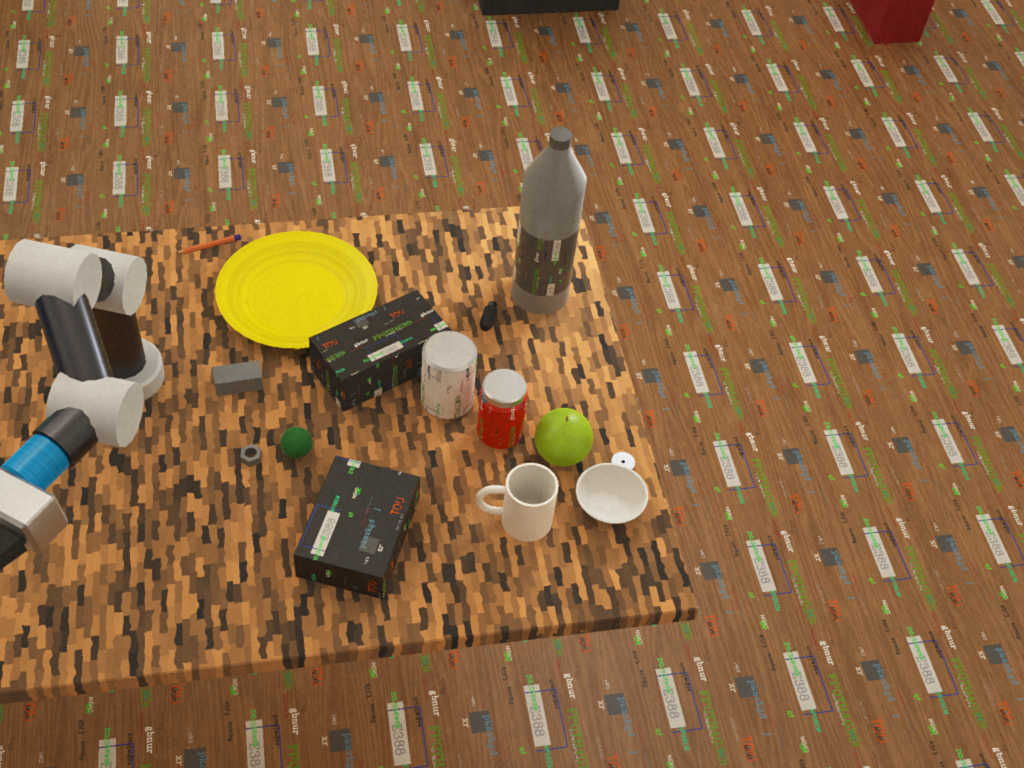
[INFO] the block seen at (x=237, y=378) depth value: 1.80m
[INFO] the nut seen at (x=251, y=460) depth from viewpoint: 1.73m
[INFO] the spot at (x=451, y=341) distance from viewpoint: 1.76m
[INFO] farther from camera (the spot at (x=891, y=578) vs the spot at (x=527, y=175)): the spot at (x=891, y=578)
